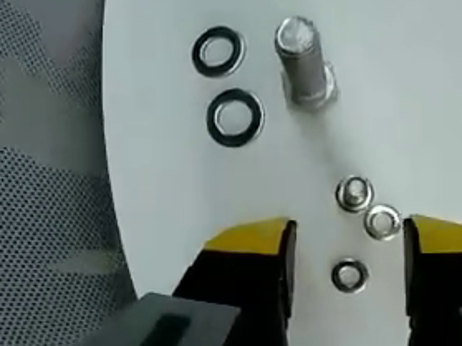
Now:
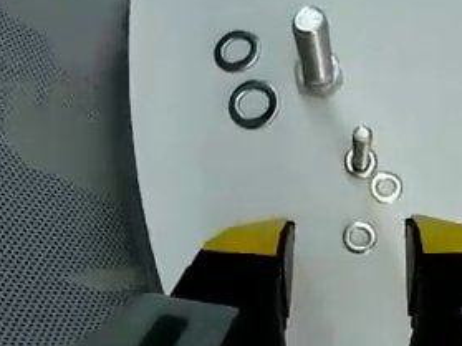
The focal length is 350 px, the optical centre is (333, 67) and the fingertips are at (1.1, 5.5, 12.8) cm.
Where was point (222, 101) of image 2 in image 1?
[200, 112]
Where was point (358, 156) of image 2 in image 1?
[352, 192]
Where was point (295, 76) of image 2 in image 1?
[283, 88]
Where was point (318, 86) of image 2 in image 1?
[309, 102]
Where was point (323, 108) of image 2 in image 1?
[315, 125]
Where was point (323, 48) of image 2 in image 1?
[313, 66]
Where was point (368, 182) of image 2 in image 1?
[362, 217]
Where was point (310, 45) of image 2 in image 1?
[297, 66]
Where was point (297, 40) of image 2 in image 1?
[282, 58]
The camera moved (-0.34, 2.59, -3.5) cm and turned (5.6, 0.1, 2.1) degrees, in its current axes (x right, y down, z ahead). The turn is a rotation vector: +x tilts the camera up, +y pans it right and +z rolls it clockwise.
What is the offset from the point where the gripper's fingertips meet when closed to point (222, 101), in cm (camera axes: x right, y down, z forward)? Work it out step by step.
Match in image 1: (200, 112)
Lens distortion: small
Without the rotation = (200, 112) rotated by (-5.6, -0.1, -2.1) degrees = (199, 152)
Shift in y = 152 - 101 = 51 px
Pixels from centre = 152 - 67 = 85 px
Depth = (focal length * move down - pixels from centre * move ahead) / shift = (350 * 2.59 - 85 * (-3.5)) / 51 = (906.5 - (-297.5)) / 51 = 1204 / 51 = 23.6 cm
Right of the camera ~ -7.7 cm
Down from the camera ~ 2.4 cm
From the fingertips = (right, down, depth) - fingertips = (-7.7, 2.4, 23.6) - (1.1, 5.5, 12.8) = (-8.8, -3.1, 10.8) cm
Between the fingers? no
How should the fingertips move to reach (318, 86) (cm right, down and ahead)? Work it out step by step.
Match in image 1: (309, 102)
Lens distortion: small
Without the rotation = (309, 102) rotated by (-5.6, -0.1, -2.1) degrees = (310, 138)
Shift in y = 138 - 86 = 52 px
Pixels from centre = 138 - 67 = 71 px
Depth = (focal length * move down - pixels from centre * move ahead) / shift = (350 * 2.59 - 71 * (-3.5)) / 52 = (906.5 - (-248.5)) / 52 = 1155 / 52 = 22.2 cm
Right of the camera = (x - centre x) * depth / focal length = (318 - 333) * 22.2 / 350 = -1.0 cm
Down from the camera = (y - centre y) * depth / focal length = (86 - 67) * 22.2 / 350 = 1.2 cm
From the fingertips = (right, down, depth) - fingertips = (-1.0, 1.2, 22.2) - (1.1, 5.5, 12.8) = (-2.1, -4.3, 9.4) cm
Between the fingers? no
